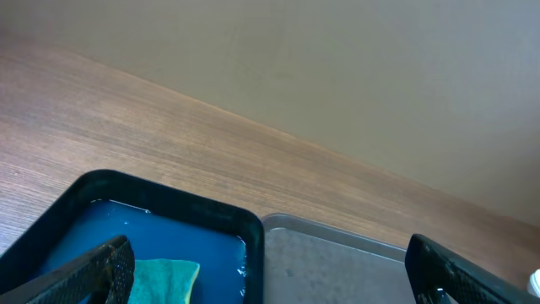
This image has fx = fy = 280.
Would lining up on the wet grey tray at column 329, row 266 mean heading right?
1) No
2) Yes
2
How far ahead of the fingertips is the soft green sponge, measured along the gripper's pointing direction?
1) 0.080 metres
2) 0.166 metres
1
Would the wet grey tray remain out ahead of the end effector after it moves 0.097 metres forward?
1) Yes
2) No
1
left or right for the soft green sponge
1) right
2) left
2
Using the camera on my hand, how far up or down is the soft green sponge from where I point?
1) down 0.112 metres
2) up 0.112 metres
1
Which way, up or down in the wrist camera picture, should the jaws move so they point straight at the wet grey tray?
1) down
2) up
1
